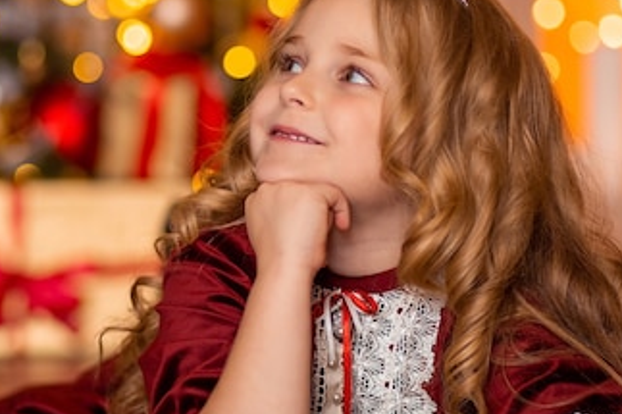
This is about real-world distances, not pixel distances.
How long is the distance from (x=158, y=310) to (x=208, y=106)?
2.16 metres

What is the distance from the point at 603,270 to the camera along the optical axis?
1.56m

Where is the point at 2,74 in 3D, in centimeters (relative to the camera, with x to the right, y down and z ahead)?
(-65, -28, 364)

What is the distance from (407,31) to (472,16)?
0.09 metres

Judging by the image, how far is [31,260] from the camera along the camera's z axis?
3514 mm

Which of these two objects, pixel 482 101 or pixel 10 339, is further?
pixel 10 339

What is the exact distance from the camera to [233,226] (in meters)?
1.55

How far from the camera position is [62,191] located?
11.6 ft

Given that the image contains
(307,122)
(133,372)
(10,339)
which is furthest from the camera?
(10,339)

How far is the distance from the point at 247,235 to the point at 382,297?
133mm

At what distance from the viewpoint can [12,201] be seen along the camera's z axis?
3.51 m

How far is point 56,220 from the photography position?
11.6 feet

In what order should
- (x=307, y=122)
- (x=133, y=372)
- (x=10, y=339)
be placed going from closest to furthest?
(x=307, y=122), (x=133, y=372), (x=10, y=339)

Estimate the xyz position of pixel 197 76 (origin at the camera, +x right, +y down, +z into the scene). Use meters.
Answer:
(-0.24, -0.28, 3.66)

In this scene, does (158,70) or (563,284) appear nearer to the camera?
(563,284)

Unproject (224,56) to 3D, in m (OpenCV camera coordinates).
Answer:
(-0.19, -0.34, 3.87)

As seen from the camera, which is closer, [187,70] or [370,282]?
[370,282]

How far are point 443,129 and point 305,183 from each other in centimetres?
14

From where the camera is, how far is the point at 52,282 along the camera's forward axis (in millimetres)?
3474

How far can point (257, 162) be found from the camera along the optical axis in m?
1.46

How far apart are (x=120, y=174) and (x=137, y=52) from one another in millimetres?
310

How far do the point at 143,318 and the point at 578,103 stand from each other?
2.82m

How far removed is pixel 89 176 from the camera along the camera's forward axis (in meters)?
3.70
